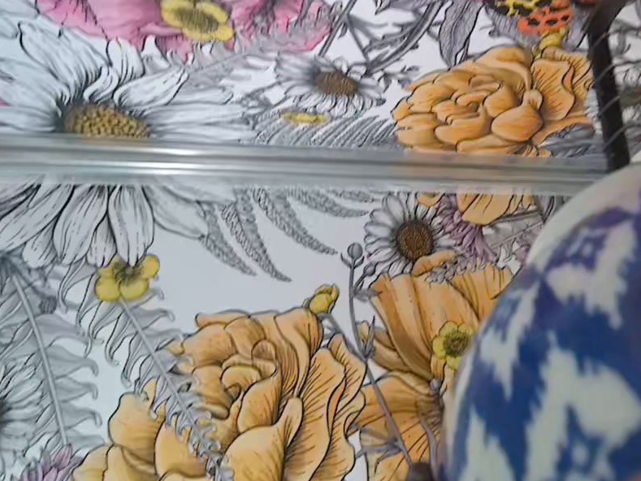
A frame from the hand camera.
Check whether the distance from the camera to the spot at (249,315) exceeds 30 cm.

Yes.

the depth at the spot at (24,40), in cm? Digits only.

58

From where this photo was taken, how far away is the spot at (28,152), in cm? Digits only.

76

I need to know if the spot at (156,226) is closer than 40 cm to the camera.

No.

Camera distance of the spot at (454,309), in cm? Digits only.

73

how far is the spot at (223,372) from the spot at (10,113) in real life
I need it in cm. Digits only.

37

